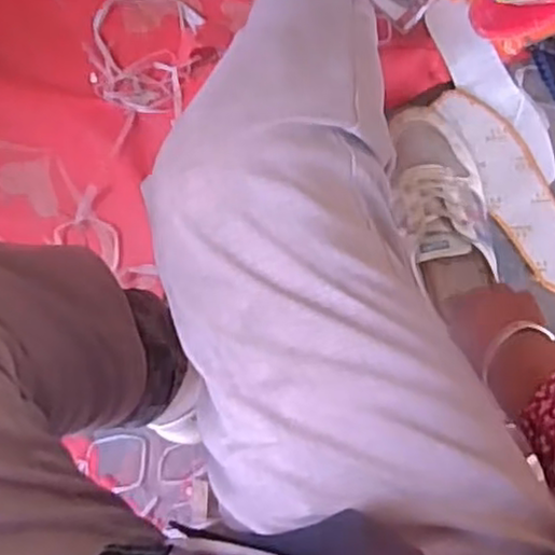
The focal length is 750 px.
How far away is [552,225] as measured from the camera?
2.407 ft

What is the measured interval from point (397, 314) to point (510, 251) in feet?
1.376

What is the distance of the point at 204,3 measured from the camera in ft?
2.443

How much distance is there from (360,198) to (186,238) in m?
0.092

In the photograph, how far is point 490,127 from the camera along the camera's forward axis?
72.0 cm

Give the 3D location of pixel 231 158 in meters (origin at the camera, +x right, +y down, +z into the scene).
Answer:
(-0.021, -0.056, 0.349)

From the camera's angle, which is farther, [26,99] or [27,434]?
[26,99]

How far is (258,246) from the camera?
1.133 feet

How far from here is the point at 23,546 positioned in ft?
1.275

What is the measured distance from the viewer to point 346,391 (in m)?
0.347

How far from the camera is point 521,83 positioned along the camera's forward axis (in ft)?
2.362

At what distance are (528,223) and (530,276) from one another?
0.054 m

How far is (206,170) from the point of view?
34.9 centimetres

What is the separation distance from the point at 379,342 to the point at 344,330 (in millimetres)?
18

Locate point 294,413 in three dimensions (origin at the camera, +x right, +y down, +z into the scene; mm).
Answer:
(10, 59, 354)

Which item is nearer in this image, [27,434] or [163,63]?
[27,434]

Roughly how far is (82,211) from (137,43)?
0.575 feet

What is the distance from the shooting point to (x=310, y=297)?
1.140 ft

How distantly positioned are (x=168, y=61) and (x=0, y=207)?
21.9 centimetres

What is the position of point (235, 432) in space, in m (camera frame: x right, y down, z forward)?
(-0.018, 0.072, 0.382)
